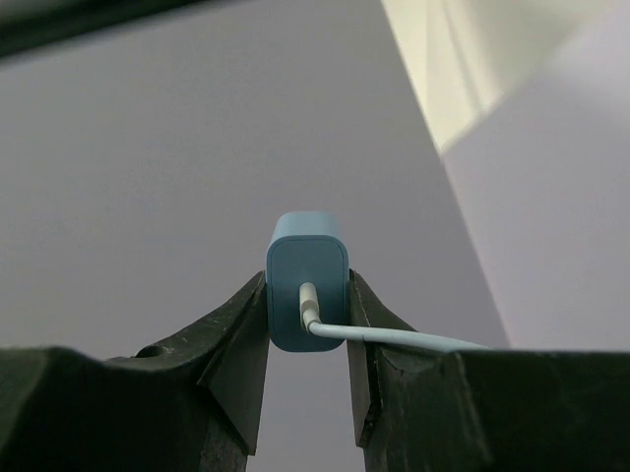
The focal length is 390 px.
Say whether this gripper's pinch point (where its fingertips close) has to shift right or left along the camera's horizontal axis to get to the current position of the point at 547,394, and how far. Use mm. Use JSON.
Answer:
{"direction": "right", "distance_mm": 24}

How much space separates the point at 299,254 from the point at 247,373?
0.130 ft

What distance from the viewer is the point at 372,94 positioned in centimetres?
60.9

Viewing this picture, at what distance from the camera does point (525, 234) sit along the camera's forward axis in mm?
484

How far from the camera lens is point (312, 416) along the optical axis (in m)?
0.532

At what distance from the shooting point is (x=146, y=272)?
53.9 cm

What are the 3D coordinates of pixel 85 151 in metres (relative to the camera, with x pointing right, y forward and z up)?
(-0.357, 0.574, 0.123)

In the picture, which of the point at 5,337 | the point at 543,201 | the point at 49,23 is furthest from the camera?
the point at 49,23

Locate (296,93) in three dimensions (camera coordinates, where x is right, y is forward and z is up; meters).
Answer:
(-0.041, 0.605, 0.220)

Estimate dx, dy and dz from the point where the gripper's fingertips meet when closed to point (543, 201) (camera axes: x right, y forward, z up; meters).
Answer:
(0.266, 0.304, 0.057)

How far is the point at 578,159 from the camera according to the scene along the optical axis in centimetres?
41.0

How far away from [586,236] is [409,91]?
336 millimetres

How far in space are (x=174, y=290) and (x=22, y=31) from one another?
1.536 ft

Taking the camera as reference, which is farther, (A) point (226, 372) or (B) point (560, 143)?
(B) point (560, 143)

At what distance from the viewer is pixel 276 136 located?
588mm

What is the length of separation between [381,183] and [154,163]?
340mm

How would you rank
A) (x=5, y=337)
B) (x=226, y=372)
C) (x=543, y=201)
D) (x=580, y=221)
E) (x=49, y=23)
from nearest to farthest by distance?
1. (x=226, y=372)
2. (x=580, y=221)
3. (x=543, y=201)
4. (x=5, y=337)
5. (x=49, y=23)

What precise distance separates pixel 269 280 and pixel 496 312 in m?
0.499

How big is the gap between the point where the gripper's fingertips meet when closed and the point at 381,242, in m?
0.419

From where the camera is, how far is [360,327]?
0.302 feet

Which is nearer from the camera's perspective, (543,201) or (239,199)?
(543,201)

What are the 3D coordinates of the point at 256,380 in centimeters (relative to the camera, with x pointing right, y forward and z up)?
(-2.0, 11.5, -4.3)

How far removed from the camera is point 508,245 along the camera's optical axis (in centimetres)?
50.9

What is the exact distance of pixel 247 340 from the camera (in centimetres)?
10.2

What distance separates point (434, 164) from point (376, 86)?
0.515 feet

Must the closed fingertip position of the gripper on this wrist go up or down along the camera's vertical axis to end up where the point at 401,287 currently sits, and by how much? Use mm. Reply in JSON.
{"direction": "down", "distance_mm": 57}
